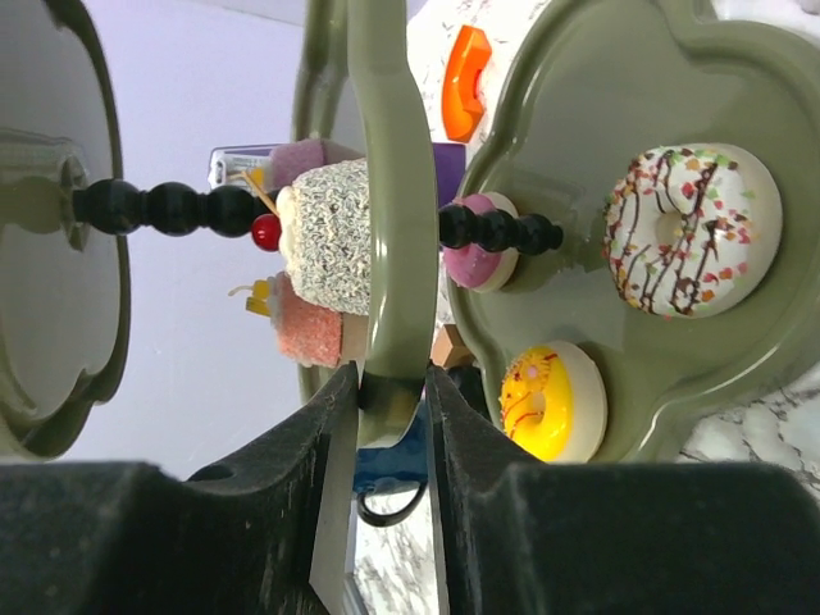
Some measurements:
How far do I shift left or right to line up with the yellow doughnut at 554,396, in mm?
77 mm right
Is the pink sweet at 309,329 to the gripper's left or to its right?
left
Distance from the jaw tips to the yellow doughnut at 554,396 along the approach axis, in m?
approximately 0.048 m
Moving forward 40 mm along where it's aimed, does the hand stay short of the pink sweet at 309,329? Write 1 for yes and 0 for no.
1
